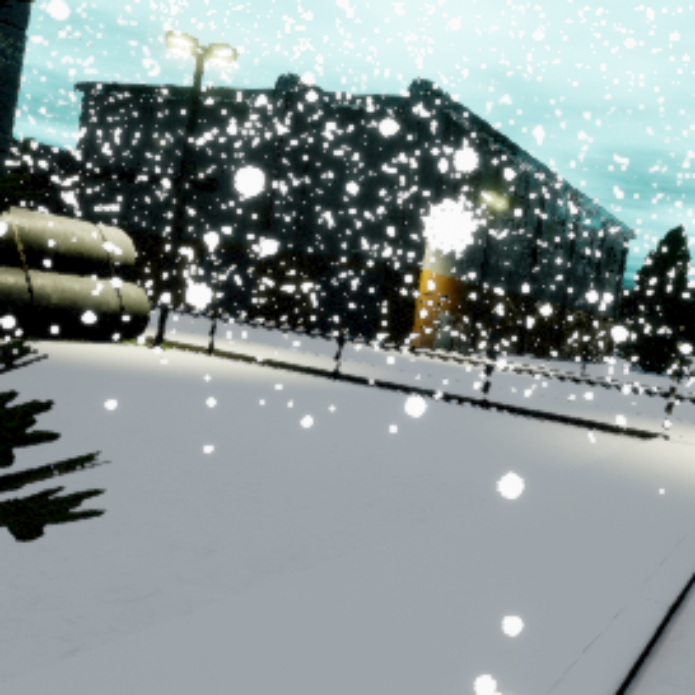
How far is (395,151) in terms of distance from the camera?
53.0 m

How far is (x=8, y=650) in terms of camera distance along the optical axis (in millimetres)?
5646

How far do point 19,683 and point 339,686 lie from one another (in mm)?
1719

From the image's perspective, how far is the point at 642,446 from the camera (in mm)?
17928

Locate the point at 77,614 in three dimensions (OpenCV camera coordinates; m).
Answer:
(-1.81, 1.88, 6.28)

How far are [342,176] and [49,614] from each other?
1995 inches

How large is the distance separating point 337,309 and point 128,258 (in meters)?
27.1

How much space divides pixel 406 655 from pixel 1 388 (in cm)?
1250

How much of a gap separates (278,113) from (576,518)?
49366mm

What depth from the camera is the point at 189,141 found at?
25674 millimetres

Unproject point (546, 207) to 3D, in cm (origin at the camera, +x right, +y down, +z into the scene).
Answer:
(1719, -1202, 6767)

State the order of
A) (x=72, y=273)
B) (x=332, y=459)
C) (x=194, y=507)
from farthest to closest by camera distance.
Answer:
(x=72, y=273), (x=332, y=459), (x=194, y=507)

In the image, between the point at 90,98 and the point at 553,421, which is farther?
the point at 90,98

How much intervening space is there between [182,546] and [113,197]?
61376mm

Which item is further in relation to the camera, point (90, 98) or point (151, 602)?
point (90, 98)

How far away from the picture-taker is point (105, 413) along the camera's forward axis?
1484 cm

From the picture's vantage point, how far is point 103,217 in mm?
66470

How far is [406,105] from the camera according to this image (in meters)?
50.4

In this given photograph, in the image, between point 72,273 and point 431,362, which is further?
point 431,362

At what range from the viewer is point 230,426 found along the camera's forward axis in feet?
49.2

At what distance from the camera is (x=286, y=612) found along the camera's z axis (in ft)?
20.4

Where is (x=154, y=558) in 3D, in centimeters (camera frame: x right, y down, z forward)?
(-159, 183, 762)

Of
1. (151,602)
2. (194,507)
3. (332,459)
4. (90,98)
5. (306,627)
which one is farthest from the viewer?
(90,98)
